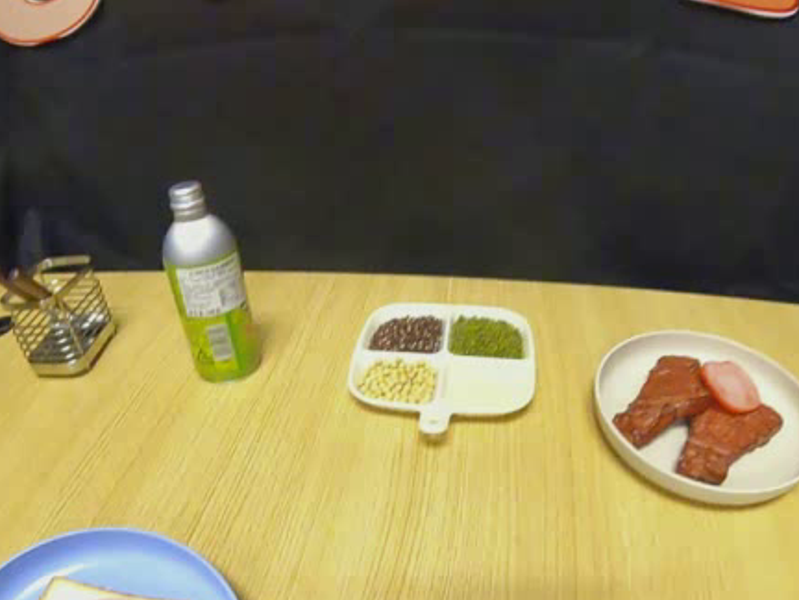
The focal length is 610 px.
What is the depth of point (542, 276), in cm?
72.9
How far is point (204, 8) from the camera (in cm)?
58.1
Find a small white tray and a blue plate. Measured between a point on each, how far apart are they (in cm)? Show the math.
Small white tray: at (478, 384), depth: about 51.3 cm
Blue plate: at (124, 560), depth: about 38.0 cm
Offset across the image: about 29.8 cm
Depth offset = 51.3 - 38.0 = 13.3 cm
Total distance = sqrt(offset across the image^2 + depth offset^2) = sqrt(29.8^2 + 13.3^2) = 32.6 cm
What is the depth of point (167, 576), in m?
0.371
